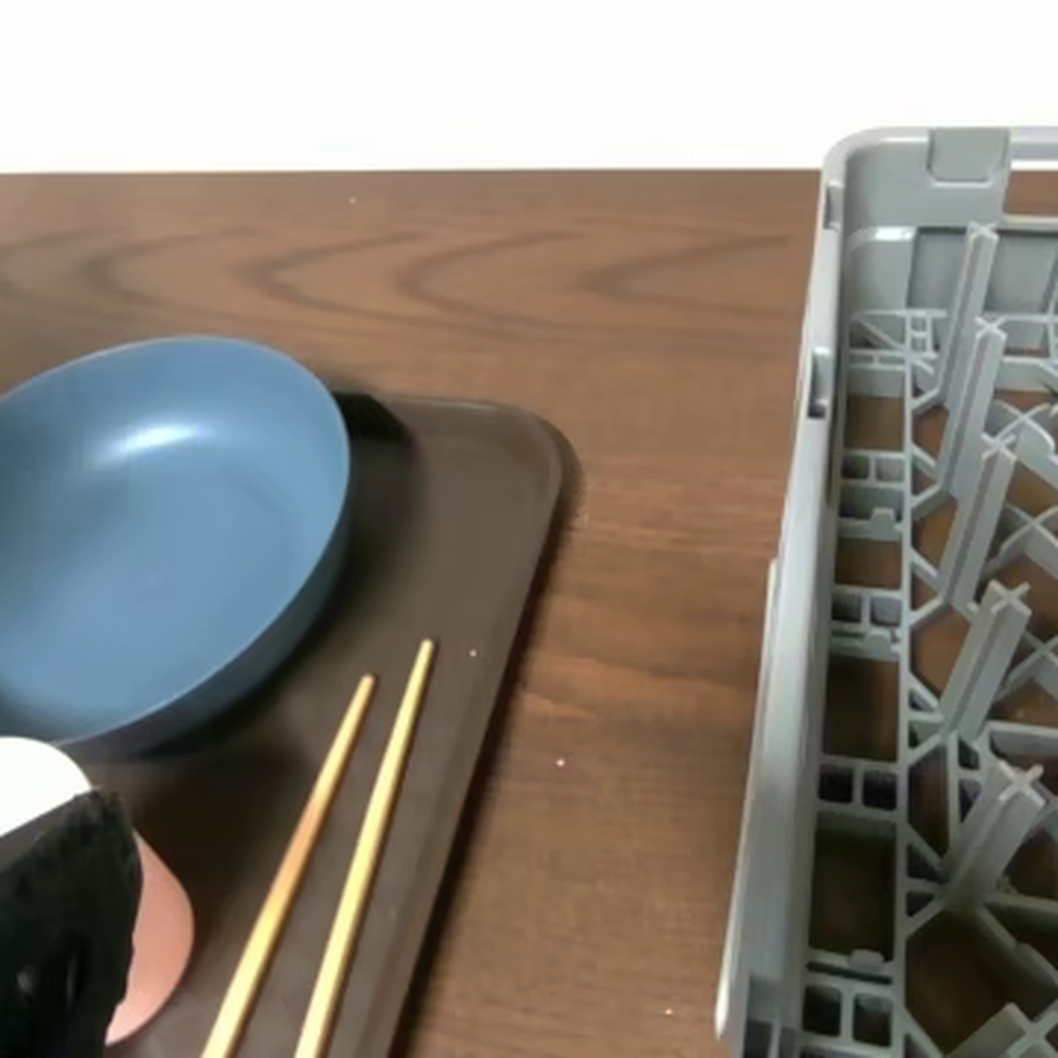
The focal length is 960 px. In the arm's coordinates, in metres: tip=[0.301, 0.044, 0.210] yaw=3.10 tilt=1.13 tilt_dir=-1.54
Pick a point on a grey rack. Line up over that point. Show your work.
Grey rack: at (1056, 568)
Going straight down, the gripper lands: below the image
Gap right in the image ≈ 0.141 m
Gap up in the image ≈ 0.175 m
Image right, in the arm's axes = (cos(yaw), sin(yaw)) = (cos(3.10), sin(3.10)) = (-0.999, 0.042)
Image up, in the arm's axes = (-sin(yaw), cos(yaw)) = (-0.042, -0.999)
Move = gap right × image right + gap up × image up = 0.141 × (-0.999, 0.042) + 0.175 × (-0.042, -0.999) = (-0.148, -0.169) m
New position = tip + move = (0.301, 0.044) + (-0.148, -0.169) = (0.153, -0.125) m
Length of the move = √((-0.148)² + (-0.169)²) = 0.225 m
Lined up before the move (within 0.02 m)? 0.225 ≥ 0.02, so no
